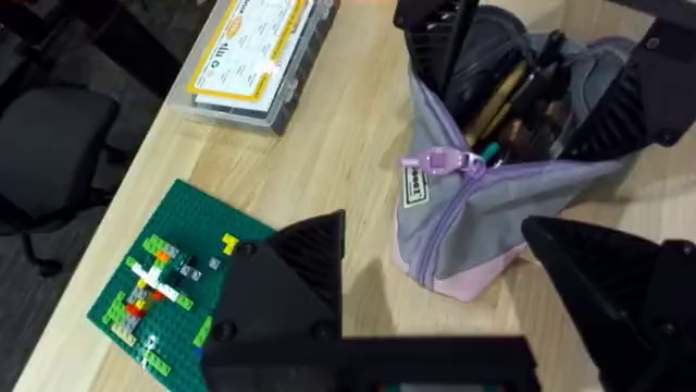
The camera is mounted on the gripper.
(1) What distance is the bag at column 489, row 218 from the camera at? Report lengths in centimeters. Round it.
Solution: roughly 26 cm
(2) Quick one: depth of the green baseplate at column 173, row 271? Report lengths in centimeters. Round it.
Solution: roughly 36 cm
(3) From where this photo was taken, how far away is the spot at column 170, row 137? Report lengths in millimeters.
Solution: roughly 457 mm
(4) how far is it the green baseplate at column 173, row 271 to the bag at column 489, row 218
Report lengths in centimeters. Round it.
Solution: roughly 27 cm
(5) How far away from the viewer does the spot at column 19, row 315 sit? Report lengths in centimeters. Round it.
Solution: roughly 148 cm
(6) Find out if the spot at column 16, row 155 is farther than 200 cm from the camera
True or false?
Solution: false
